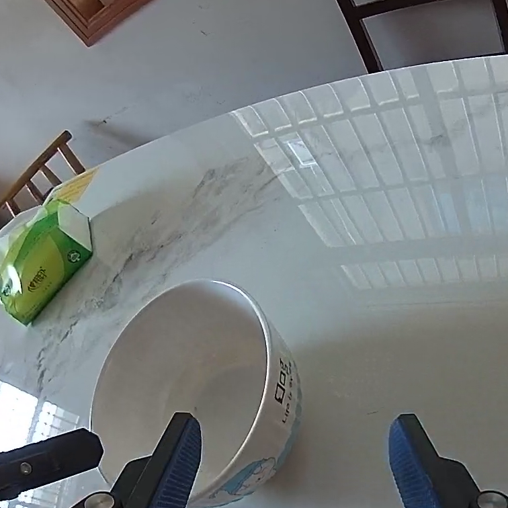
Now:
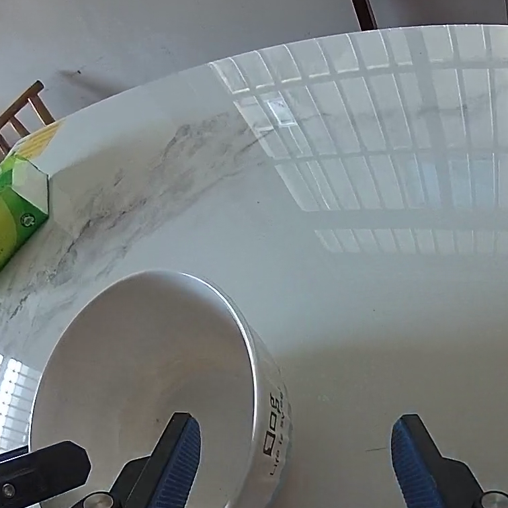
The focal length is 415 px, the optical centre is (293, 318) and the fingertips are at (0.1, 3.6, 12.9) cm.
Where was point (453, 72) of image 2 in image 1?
[460, 102]
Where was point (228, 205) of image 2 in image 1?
[251, 235]
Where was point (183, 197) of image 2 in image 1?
[212, 230]
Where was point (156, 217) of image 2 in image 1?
[190, 248]
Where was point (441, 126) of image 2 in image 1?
[453, 153]
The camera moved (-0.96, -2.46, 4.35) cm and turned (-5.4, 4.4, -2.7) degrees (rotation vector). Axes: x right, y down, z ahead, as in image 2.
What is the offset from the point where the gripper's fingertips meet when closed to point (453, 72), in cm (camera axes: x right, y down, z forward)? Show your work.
Same point in image 1: (460, 102)
Lens distortion: too large to triangulate
Depth by eye ~ 22.2 cm
Right of the camera ~ 10.5 cm
Down from the camera ~ -16.0 cm
From the fingertips = (right, down, depth) - fingertips = (10.5, -16.0, 22.2) - (0.1, 3.6, 12.9) = (10.4, -19.6, 9.3) cm
If I closed now, would that point be between the fingertips? no
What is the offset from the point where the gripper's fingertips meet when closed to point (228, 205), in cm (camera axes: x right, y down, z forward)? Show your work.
Same point in image 1: (251, 235)
Lens distortion: too large to triangulate
Depth by eye ~ 24.3 cm
Right of the camera ~ -4.0 cm
Down from the camera ~ -6.8 cm
From the fingertips = (right, down, depth) - fingertips = (-4.0, -6.8, 24.3) - (0.1, 3.6, 12.9) = (-4.1, -10.4, 11.4) cm
If I closed now, would that point be between the fingertips? no
